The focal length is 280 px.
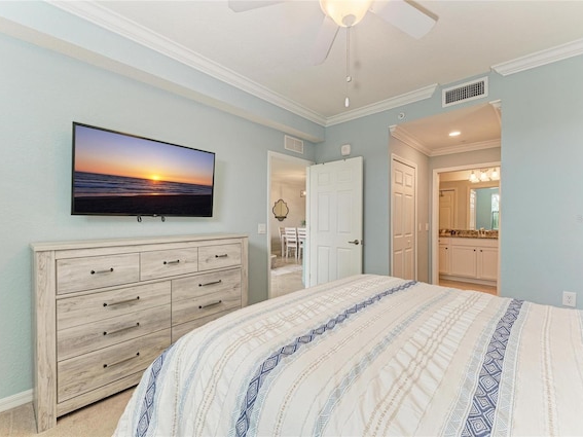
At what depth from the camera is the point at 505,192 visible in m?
2.70

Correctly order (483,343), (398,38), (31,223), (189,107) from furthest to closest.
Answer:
1. (189,107)
2. (398,38)
3. (31,223)
4. (483,343)

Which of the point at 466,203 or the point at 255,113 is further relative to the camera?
the point at 466,203

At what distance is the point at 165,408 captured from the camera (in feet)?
3.35

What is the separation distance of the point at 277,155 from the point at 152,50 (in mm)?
1739

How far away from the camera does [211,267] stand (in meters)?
2.35

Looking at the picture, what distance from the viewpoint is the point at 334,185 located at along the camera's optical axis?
3.80 meters

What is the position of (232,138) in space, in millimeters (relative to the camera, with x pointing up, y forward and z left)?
(890, 3040, 658)

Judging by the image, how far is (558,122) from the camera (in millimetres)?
2453

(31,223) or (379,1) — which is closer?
(379,1)

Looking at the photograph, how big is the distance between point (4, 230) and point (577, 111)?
4.37 meters

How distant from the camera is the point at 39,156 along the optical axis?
5.97 ft

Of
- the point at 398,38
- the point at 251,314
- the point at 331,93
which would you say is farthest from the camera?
the point at 331,93

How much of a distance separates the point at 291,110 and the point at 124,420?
326 cm

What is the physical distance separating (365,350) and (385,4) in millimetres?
1665

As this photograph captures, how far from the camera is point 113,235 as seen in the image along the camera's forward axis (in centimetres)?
216

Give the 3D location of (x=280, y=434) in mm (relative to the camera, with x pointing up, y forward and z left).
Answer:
(-591, 753, 33)

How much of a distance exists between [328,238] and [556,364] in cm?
295

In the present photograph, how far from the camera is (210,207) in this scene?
2735mm

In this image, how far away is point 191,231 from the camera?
2.67 meters

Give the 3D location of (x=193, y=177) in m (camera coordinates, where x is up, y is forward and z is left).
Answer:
(0.39, 2.59, 0.94)

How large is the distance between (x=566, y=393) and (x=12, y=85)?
302 cm

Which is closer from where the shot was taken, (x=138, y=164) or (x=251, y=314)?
(x=251, y=314)
